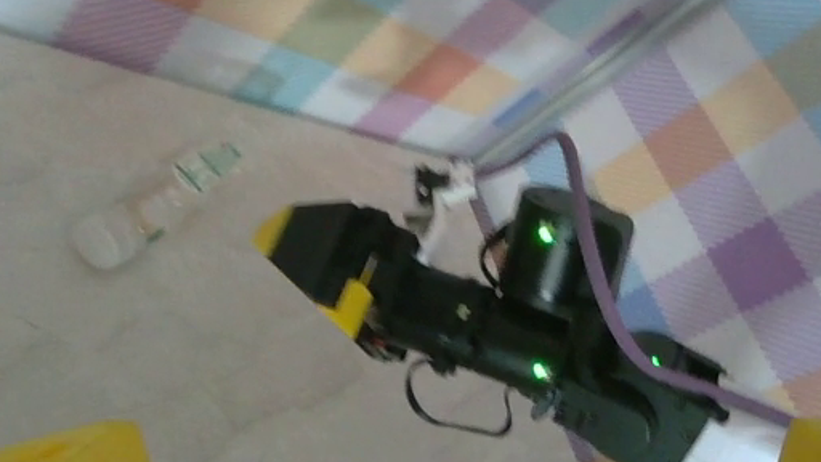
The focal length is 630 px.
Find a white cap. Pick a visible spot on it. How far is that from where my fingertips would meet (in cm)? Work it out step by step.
Where the fingertips would meet: at (462, 453), depth ≈ 9.3 cm
White cap: at (108, 238), depth ≈ 43.2 cm
Ahead = object depth - fingertip depth = 43.2 - 9.3 = 33.9 cm
Right of the fingertips ≈ -24.2 cm
Down from the fingertips ≈ -2.0 cm
Distance = √(ahead² + right² + down²) = √(33.9² + (-24.2)² + (-2.0)²) = 41.7 cm
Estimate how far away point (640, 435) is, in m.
0.33
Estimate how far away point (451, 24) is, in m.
0.71
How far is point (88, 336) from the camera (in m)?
0.43
